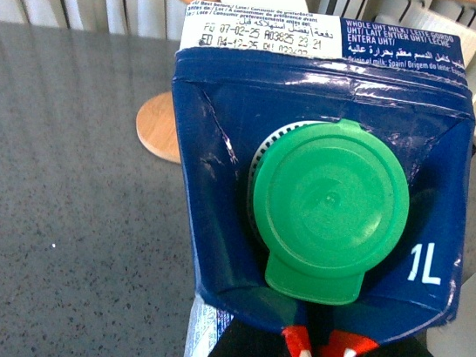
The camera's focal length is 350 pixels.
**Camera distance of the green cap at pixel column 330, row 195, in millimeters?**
70 mm

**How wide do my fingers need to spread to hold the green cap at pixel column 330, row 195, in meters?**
0.031 m

